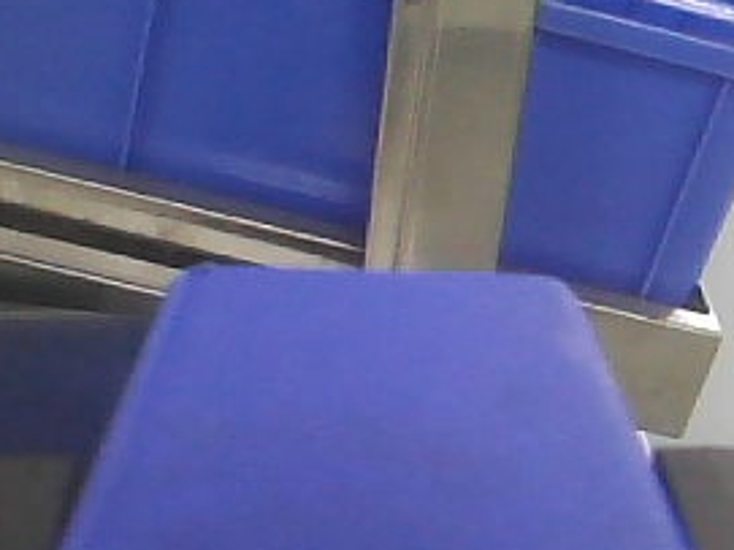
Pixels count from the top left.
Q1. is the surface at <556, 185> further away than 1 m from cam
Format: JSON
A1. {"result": false}

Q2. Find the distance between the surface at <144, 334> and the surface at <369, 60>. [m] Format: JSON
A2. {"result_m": 0.170}

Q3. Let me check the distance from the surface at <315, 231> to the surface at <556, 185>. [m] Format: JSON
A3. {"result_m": 0.124}

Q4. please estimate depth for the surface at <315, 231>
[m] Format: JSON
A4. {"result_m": 0.681}

